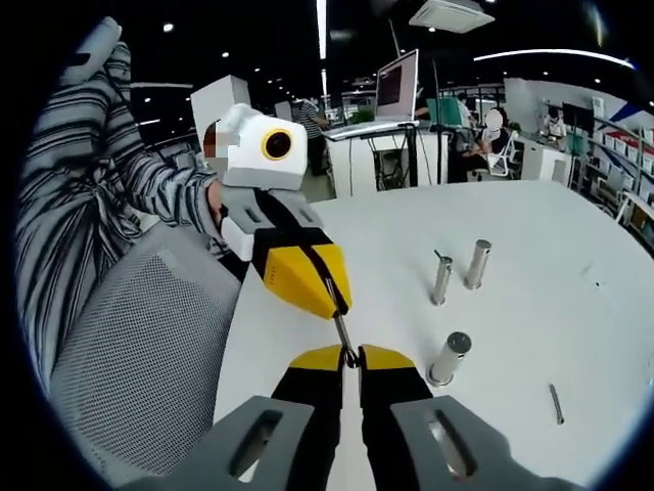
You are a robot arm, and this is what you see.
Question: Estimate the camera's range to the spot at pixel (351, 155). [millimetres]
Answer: 1792

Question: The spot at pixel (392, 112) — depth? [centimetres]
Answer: 61.4

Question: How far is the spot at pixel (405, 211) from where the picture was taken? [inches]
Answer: 17.4

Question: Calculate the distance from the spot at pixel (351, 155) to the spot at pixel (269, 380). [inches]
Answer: 74.3

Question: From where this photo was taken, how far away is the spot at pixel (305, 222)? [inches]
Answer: 6.5

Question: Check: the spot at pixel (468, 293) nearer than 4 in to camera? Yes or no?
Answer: no

